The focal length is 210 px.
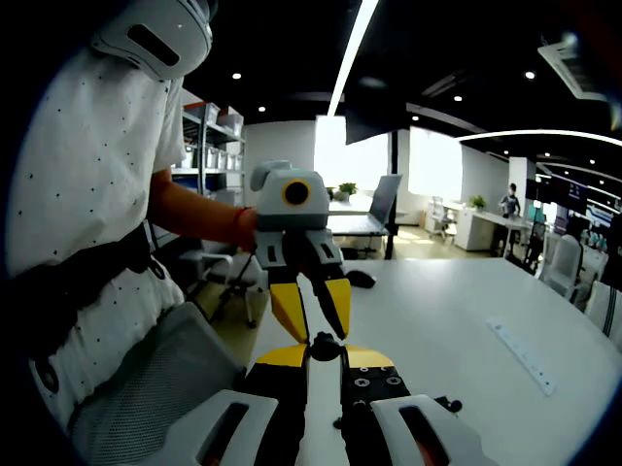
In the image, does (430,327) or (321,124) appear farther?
(321,124)

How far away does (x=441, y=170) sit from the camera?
436.3 cm

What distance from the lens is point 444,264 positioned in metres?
0.778

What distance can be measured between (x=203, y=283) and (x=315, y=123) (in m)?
4.017

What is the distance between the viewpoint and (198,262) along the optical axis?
5.663 ft

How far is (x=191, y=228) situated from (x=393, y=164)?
3.060 feet

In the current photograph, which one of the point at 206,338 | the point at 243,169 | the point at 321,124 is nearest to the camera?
the point at 206,338

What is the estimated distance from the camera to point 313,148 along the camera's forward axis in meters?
4.215

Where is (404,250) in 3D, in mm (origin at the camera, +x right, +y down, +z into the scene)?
(1433, 36, 3274)

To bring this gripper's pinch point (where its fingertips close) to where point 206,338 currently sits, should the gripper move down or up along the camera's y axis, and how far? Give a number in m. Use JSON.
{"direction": "down", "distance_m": 0.080}

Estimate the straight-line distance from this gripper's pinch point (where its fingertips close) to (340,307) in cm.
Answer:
3.7

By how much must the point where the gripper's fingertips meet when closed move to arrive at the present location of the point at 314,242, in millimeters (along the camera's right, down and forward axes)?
(-10, -69, 87)

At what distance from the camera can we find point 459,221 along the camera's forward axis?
349.8 centimetres

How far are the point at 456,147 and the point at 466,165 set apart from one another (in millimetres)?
593

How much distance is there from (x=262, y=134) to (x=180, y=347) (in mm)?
4908

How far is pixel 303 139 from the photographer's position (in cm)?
416.0

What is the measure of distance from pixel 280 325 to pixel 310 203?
0.325m

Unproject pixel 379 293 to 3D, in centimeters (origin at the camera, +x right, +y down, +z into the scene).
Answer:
(17.4, 13.1, 57.5)

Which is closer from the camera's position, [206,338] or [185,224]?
[206,338]

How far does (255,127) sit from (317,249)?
501.5 cm

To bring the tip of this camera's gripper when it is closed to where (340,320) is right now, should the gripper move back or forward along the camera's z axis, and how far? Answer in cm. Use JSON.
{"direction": "forward", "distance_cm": 2.3}

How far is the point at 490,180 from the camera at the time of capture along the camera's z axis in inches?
168.44

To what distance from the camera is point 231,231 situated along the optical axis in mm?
315

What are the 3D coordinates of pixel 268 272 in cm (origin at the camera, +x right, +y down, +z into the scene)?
(-4.3, 2.0, 16.8)

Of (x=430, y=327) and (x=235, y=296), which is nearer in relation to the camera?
(x=430, y=327)

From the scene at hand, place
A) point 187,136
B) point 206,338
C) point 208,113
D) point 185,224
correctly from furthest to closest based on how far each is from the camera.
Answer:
point 187,136 > point 208,113 > point 185,224 > point 206,338

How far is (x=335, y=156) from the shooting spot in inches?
167.82
